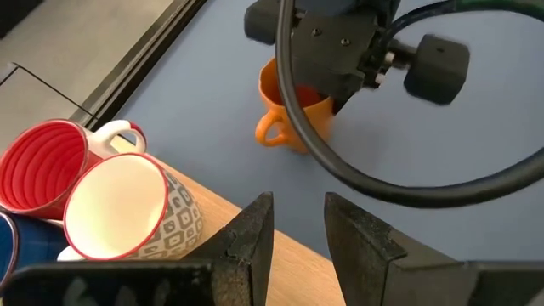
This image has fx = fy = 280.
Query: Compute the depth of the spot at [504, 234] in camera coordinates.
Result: roughly 30.7 centimetres
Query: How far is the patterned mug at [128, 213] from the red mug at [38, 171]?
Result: roughly 12.8 centimetres
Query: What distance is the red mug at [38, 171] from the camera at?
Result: roughly 27.3 centimetres
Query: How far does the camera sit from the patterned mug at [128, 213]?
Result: roughly 22.7 centimetres
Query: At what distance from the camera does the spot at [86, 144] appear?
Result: roughly 24.0 centimetres
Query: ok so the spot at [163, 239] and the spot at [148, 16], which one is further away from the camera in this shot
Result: the spot at [148, 16]
